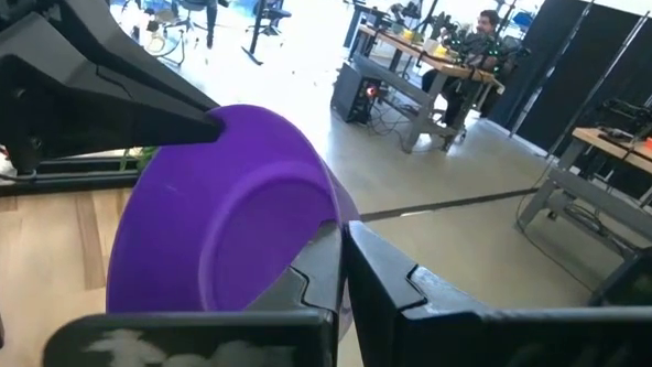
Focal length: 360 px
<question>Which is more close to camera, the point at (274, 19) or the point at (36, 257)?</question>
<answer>point at (36, 257)</answer>
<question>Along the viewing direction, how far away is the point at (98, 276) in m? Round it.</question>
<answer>0.4</answer>
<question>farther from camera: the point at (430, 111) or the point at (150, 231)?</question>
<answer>point at (430, 111)</answer>
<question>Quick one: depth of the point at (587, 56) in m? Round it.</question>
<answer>4.0</answer>
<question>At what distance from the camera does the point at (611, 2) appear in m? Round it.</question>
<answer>3.8</answer>
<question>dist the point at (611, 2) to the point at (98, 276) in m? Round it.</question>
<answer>5.2</answer>
